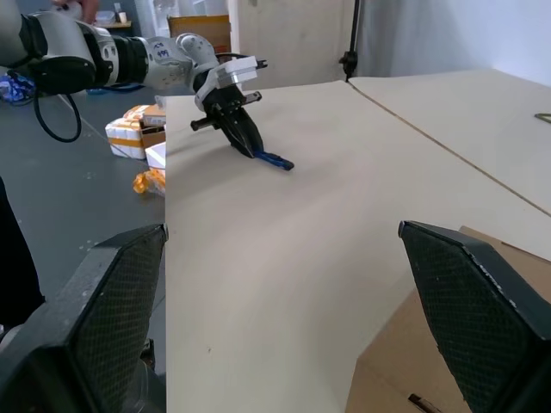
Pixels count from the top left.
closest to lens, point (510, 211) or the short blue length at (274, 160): Point (510, 211).
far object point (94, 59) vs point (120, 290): Point (94, 59).
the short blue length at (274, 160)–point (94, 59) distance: 23.8 centimeters.
